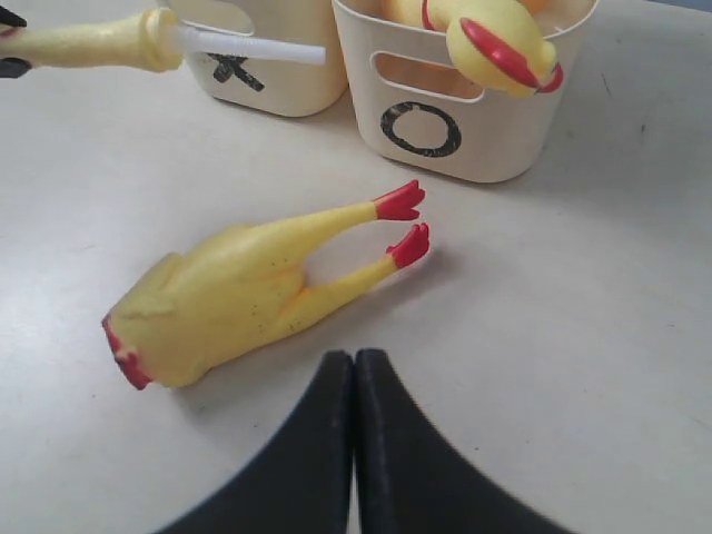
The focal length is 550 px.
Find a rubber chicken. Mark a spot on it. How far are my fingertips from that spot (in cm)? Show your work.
Where the fingertips would meet: at (352, 391), depth: about 12.0 cm
Rubber chicken: at (208, 305), depth: about 34.4 cm
Forward = object depth - fingertip depth = 34.4 - 12.0 = 22.4 cm
Right of the fingertips: about -9.1 cm
Down from the fingertips: about 0.5 cm
Distance = sqrt(forward^2 + right^2 + down^2) = sqrt(22.4^2 + (-9.1)^2 + 0.5^2) = 24.2 cm
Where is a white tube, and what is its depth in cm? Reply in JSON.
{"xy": [189, 39], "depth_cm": 28.3}
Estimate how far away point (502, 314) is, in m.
0.381
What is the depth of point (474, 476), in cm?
7.2
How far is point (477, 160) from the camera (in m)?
0.413
